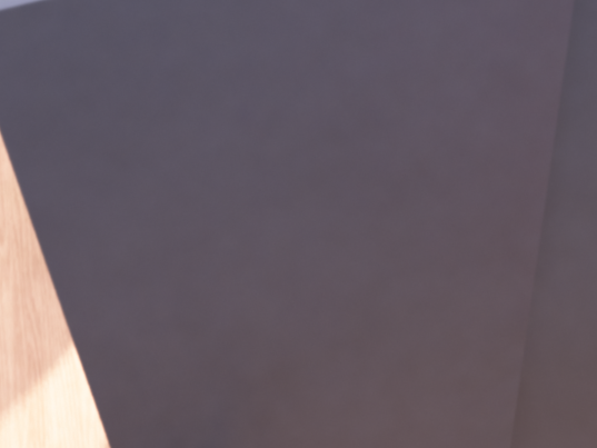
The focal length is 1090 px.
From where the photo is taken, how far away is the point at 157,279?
1.090 ft

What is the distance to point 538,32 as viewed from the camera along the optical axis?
319mm

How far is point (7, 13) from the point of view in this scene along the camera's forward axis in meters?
0.256

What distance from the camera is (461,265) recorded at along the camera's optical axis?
38.2cm

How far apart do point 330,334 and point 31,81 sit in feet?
0.504

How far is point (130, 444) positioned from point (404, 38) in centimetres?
17.5

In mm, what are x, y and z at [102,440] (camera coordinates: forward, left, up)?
(793, 141, -157)

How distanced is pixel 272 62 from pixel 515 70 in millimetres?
80

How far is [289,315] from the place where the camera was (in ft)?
1.202

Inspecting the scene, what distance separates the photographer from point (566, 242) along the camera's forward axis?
1.312 feet

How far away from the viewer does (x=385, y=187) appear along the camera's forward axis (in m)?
0.341

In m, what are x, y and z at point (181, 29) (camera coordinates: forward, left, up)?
(0.275, 0.029, 0.049)

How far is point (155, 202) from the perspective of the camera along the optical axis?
31.1cm

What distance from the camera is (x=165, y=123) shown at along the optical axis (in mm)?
293

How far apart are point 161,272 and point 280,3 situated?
0.095m

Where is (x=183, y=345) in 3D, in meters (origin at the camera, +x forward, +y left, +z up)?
(0.357, 0.037, -0.040)
